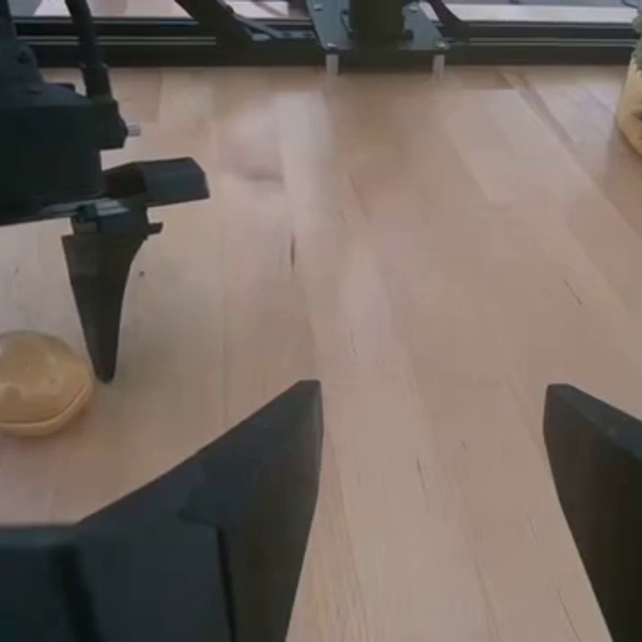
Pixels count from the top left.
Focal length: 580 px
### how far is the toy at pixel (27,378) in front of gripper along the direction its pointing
Approximately 119 mm

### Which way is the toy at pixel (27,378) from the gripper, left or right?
Left

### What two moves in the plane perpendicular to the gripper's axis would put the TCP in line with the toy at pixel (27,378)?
Left by 160 mm and down by 53 mm

